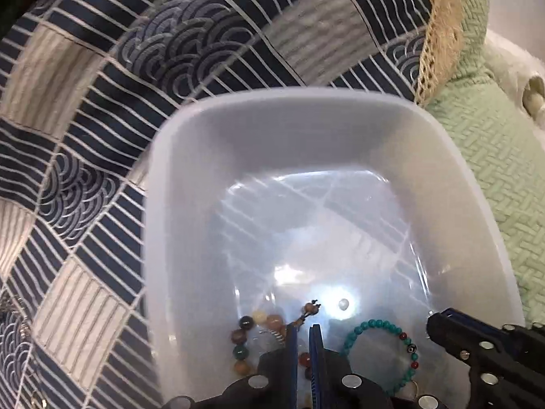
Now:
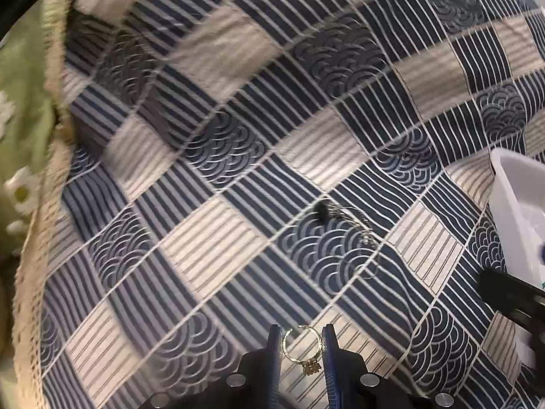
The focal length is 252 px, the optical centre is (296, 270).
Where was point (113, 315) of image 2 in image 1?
out of view
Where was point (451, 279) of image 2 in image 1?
[106, 367]
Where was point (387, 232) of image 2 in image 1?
[37, 318]
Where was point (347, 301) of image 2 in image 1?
[24, 399]
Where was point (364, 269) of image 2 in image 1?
[27, 366]
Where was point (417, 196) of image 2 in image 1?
[72, 249]
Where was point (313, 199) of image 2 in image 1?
out of view
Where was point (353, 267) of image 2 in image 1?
[21, 365]
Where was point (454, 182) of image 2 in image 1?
[142, 193]
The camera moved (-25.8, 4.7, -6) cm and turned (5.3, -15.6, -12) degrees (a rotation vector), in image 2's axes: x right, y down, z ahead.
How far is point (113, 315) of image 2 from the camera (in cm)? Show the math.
Same point in image 1: out of view, so can't triangulate
Depth ≈ 18.0 cm
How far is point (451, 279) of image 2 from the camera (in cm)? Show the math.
Same point in image 1: (106, 367)
Lens distortion: too large to triangulate
Depth ≈ 21.4 cm
